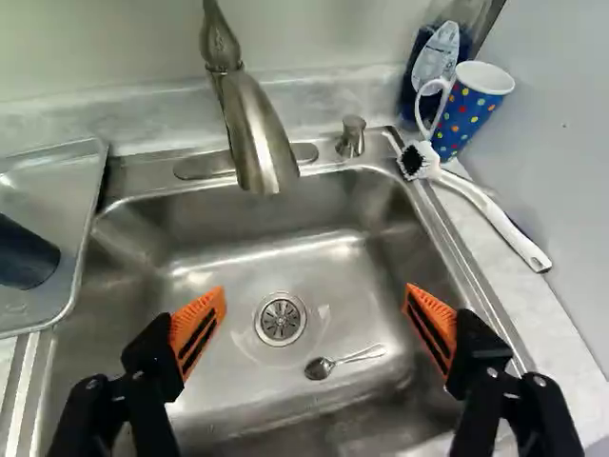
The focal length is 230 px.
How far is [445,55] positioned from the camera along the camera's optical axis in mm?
354

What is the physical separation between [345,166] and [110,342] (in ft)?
1.565

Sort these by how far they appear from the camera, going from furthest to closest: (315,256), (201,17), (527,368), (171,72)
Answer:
(315,256)
(171,72)
(201,17)
(527,368)

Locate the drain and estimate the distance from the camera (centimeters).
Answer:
(281, 319), 48.9 centimeters

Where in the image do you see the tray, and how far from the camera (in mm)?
[52, 176], 376 mm

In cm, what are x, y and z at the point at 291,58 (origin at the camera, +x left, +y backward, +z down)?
(3.7, -39.1, -30.9)

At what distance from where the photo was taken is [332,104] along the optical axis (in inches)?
17.70

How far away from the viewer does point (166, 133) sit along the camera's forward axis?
420 millimetres

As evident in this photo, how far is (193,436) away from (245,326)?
0.632ft

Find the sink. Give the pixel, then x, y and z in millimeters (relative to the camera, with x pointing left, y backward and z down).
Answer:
[257,252], at (133, -542, 37)

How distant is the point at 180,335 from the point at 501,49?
0.562 meters

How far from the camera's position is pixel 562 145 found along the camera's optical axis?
1.021 feet

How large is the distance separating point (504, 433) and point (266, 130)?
409mm

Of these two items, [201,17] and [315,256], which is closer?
[201,17]

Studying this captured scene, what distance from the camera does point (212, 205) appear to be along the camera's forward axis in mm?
425

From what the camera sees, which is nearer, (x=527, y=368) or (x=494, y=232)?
(x=527, y=368)

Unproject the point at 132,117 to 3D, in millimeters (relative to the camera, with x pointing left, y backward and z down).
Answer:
(309, -385, -205)

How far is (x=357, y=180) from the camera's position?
17.84 inches

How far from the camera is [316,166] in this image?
1.401ft

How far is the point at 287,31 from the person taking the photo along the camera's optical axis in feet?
1.170
